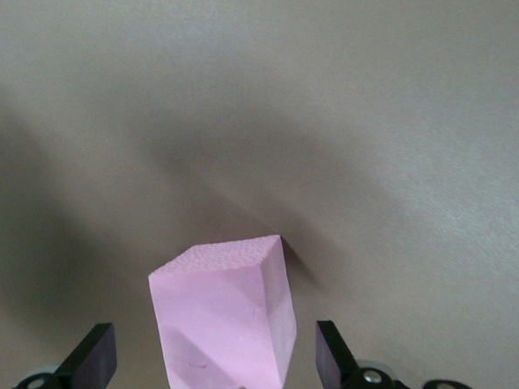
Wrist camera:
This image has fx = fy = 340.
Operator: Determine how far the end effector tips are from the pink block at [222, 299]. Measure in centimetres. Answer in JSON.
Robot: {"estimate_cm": 2.0}
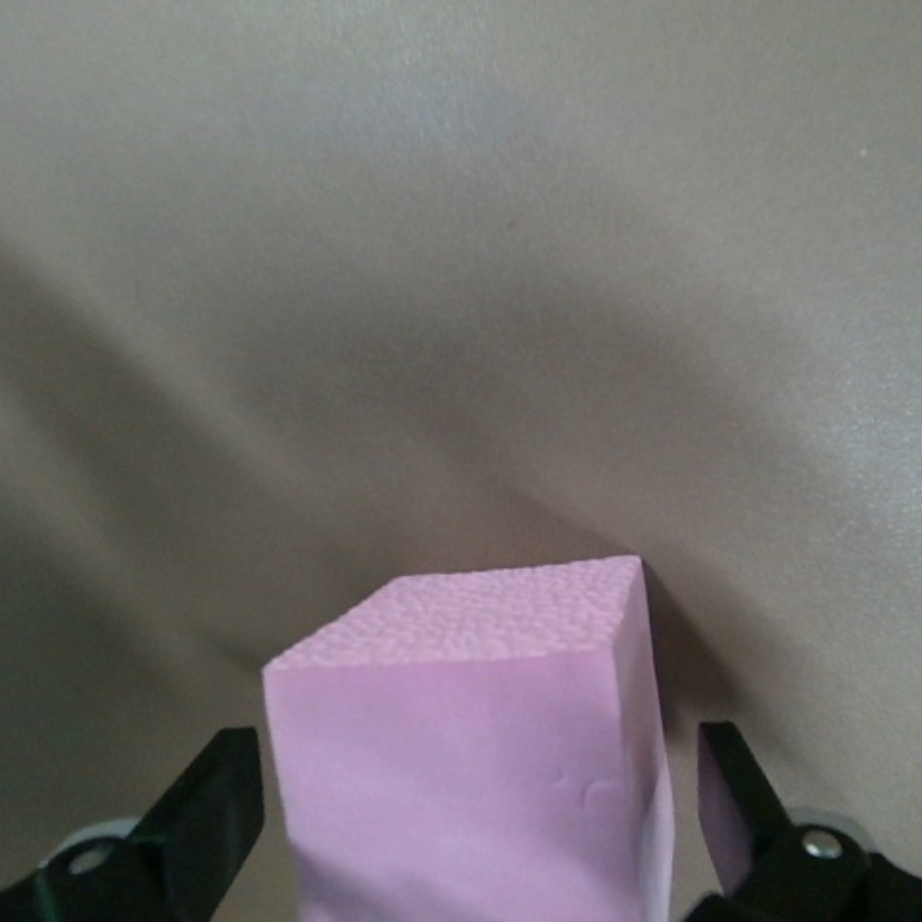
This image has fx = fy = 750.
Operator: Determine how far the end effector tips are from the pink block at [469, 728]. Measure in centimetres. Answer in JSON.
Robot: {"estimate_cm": 6.0}
